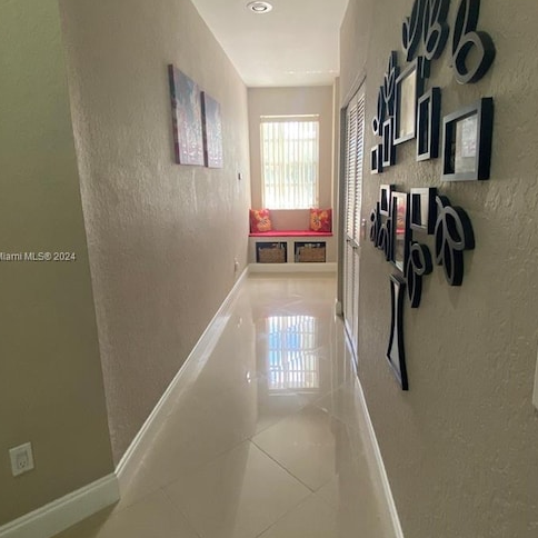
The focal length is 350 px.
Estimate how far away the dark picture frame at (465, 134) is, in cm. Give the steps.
Edge pixels: (482, 98), (479, 181)
True size ≈ 18.1 cm
Apparent size = √((482 - 479)² + (181 - 98)²) = 83 px
Distance = focal length × true size / apparent size = 350 × 18.1 / 83 = 76.3 cm
